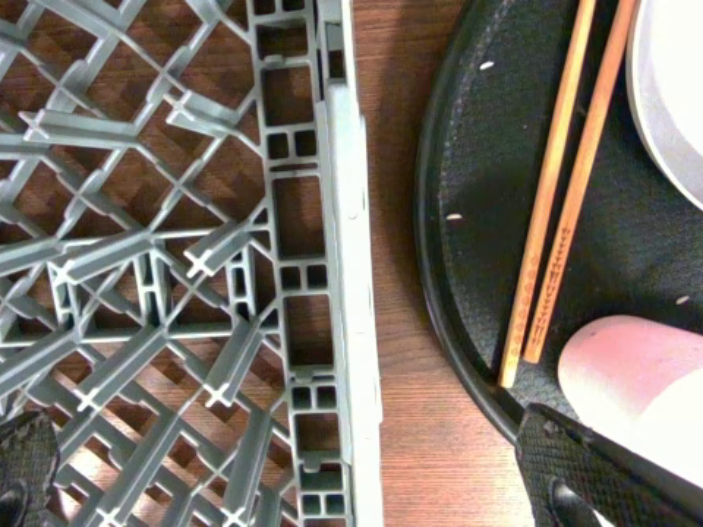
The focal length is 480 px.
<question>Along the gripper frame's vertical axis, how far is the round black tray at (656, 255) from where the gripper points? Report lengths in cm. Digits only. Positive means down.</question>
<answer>2.9</answer>
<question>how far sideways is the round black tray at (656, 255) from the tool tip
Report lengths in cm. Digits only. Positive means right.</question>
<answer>18.7</answer>
